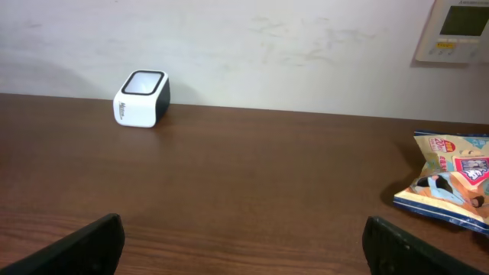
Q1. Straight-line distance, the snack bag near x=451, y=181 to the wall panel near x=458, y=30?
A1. 37.3 cm

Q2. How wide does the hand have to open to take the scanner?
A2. 11.9 cm

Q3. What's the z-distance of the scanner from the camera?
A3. 50.0 cm

